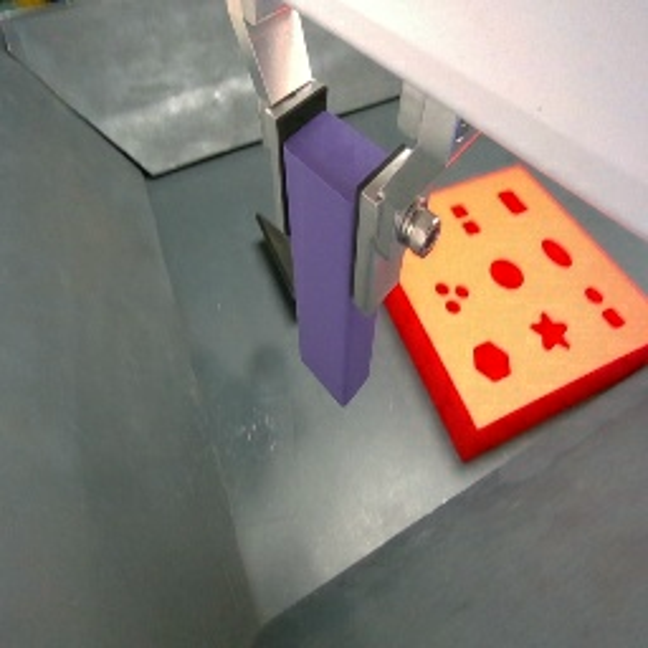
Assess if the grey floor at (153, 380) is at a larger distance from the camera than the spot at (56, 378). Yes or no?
yes

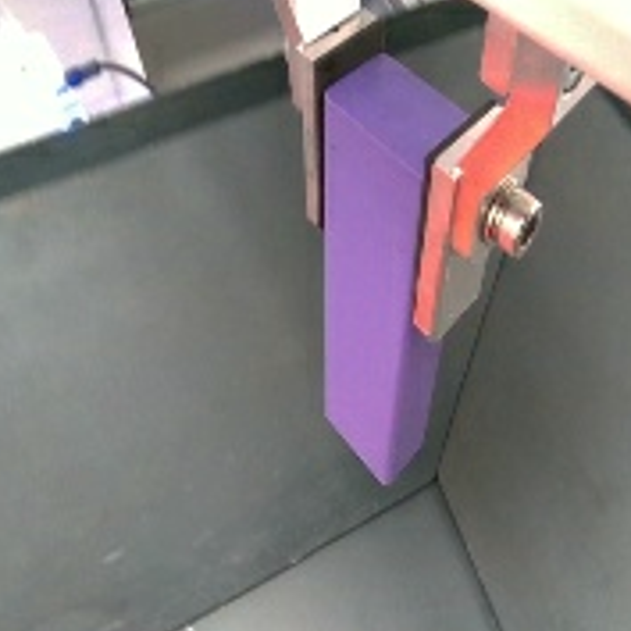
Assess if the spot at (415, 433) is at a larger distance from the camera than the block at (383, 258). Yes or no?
yes

